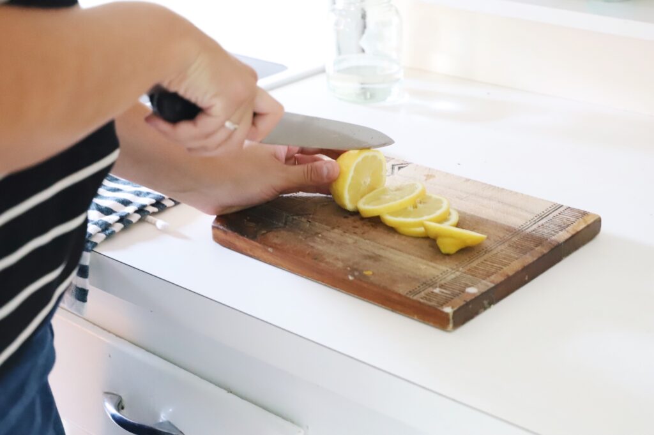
How far off is the lemon slice at [418, 212] from the kitchen knife at [286, 126]?
=> roughly 6.3in
Measure the wooden cutting board for me, longest side.
=> My estimate is 13.1in.
If I'm looking through this camera, how far away is the lemon slice at [418, 212]?
=> Maybe 45.3in.
